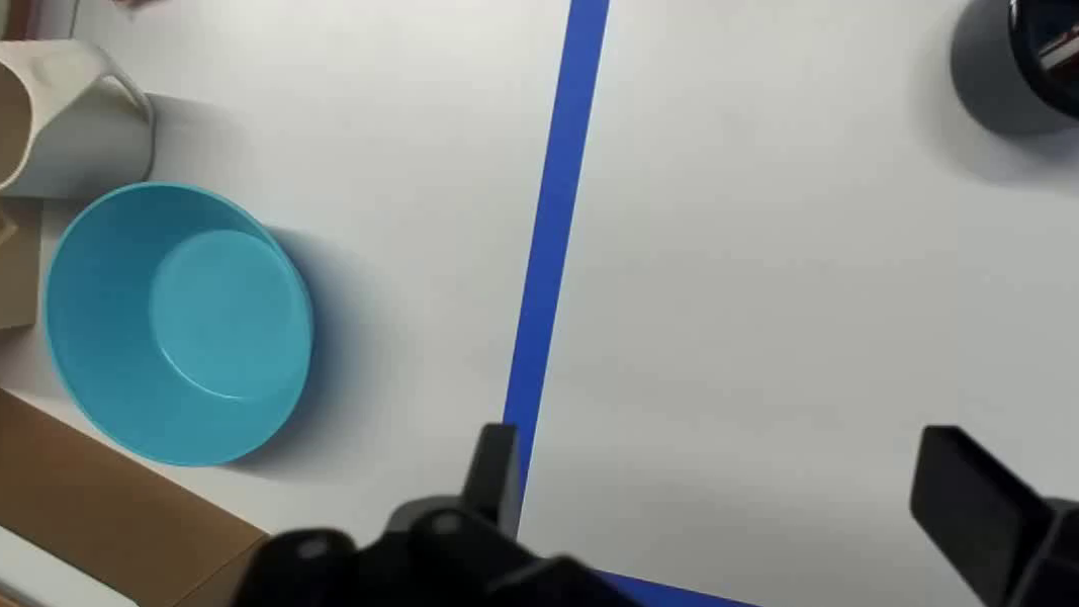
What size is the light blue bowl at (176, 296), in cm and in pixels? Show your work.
Actual span ≈ 17.6 cm
Edge pixels: (74, 221), (279, 426)
Span in the image = sqrt((279 - 74)^2 + (426 - 221)^2) = 290 px
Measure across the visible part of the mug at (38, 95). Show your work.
Actual span ≈ 8.7 cm
Edge pixels: (38, 40), (38, 196)
Span in the image = 196 - 40 = 156 px
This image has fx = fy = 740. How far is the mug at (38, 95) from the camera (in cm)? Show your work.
Distance = focal length * actual span / span in the image = 740 * 8.7 / 156 = 41.3 cm
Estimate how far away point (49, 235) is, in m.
0.517
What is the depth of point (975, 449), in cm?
14.1
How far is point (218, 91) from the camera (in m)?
0.489
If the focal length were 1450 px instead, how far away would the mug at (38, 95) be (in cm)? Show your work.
Distance = focal length * actual span / span in the image = 1450 * 8.7 / 156 = 80.9 cm
